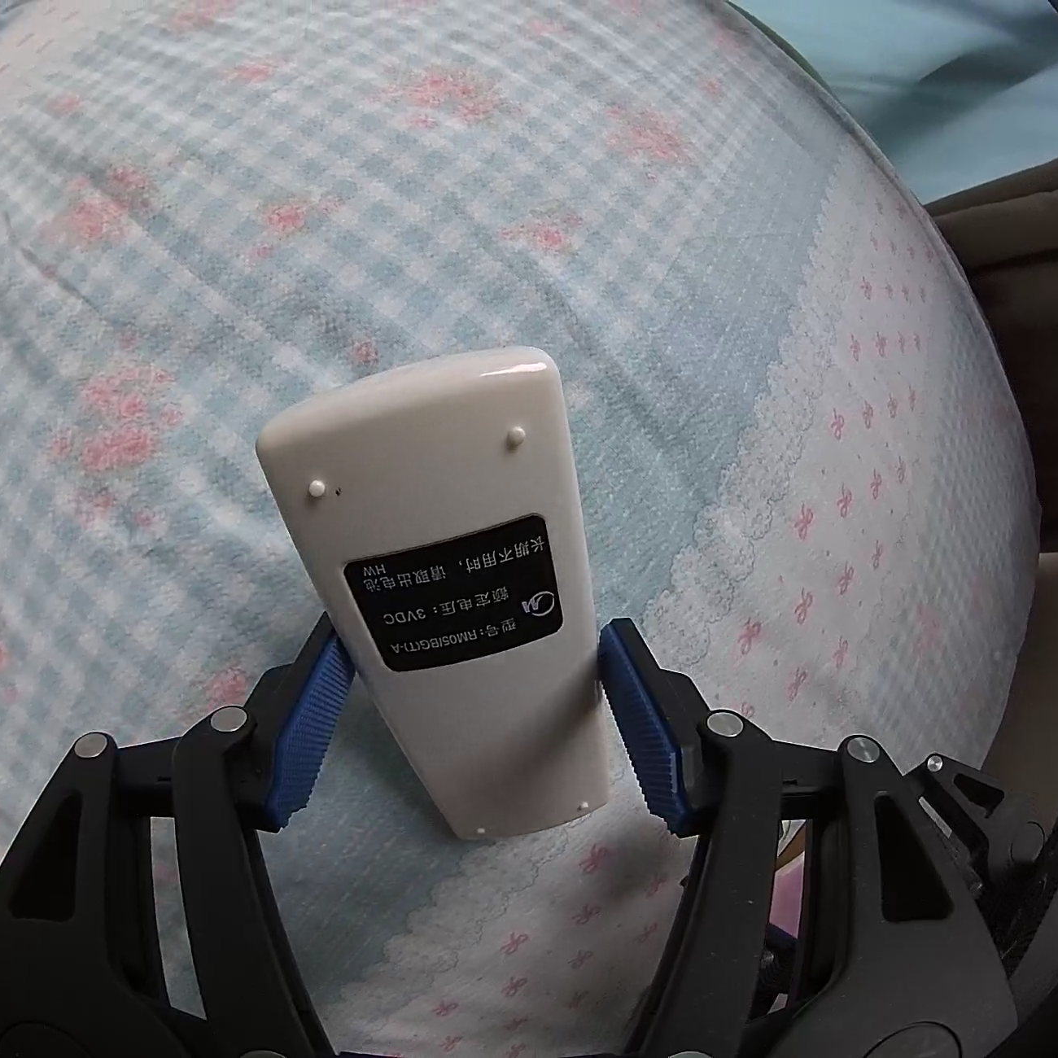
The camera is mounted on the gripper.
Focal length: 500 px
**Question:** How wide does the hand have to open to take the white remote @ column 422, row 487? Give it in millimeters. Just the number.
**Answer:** 54

